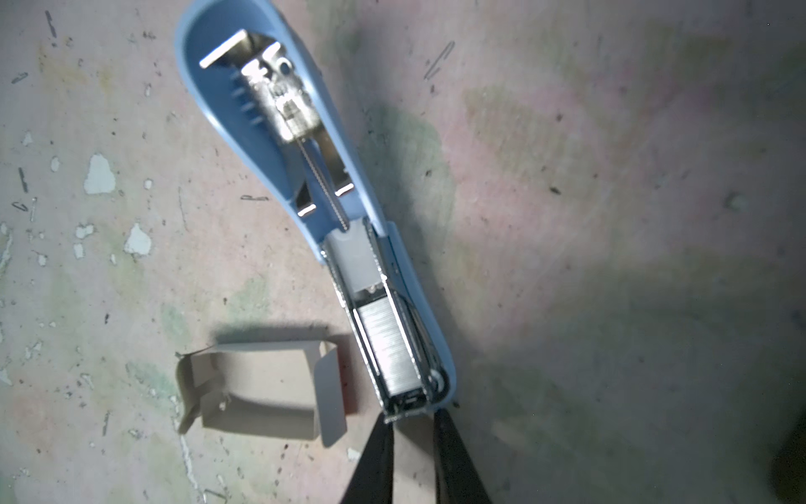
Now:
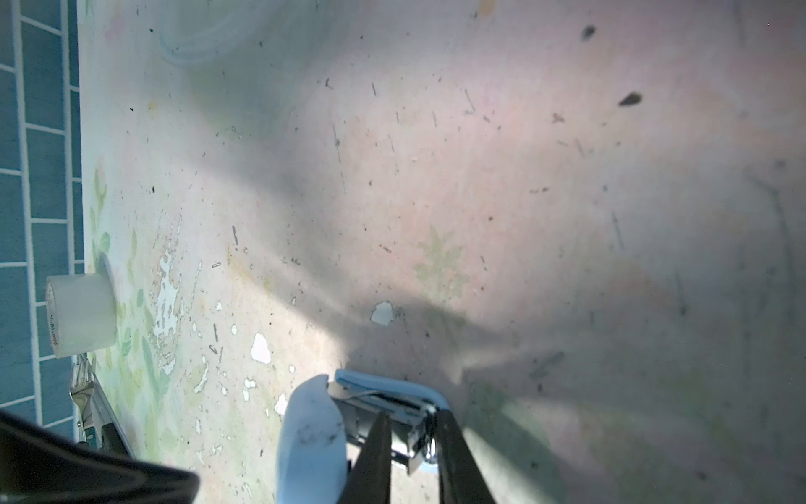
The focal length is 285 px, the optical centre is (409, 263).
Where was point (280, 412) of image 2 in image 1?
[133, 251]
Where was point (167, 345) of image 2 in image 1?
out of view
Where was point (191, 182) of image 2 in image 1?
out of view
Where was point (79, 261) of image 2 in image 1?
out of view
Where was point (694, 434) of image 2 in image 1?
[554, 82]
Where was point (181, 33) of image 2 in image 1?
out of view
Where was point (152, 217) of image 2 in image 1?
out of view
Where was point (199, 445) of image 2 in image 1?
out of view
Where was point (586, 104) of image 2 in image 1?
out of view
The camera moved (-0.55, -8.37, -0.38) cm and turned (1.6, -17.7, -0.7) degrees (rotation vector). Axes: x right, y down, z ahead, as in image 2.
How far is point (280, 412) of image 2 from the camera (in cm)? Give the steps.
Match in image 1: (133, 251)
Lens distortion: small, but non-square pixels can throw off triangulation
Depth by eye ≈ 16.6 cm
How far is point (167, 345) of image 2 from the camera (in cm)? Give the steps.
Match in image 1: out of view, so can't triangulate
Depth by eye ≈ 25.9 cm
